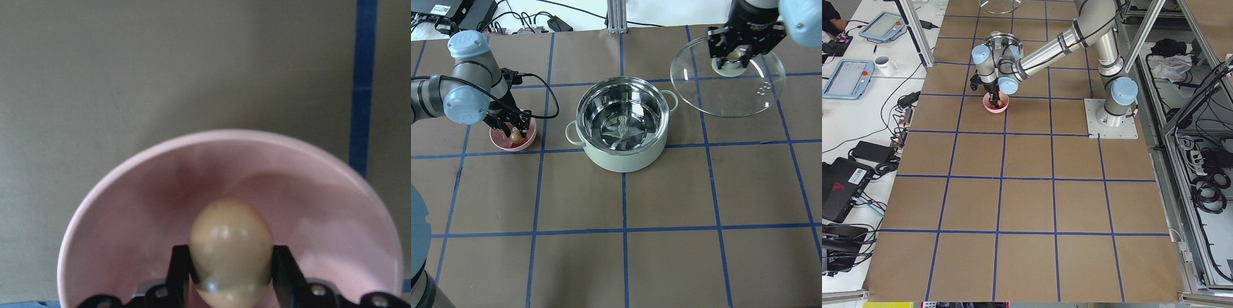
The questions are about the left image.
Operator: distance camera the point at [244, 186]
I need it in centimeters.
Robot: 16
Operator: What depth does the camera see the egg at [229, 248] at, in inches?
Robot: 5
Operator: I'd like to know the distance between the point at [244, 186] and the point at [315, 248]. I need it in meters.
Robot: 0.05
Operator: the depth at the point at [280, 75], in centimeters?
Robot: 15
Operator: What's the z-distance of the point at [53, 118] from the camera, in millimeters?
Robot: 158
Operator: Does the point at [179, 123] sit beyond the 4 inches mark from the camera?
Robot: yes
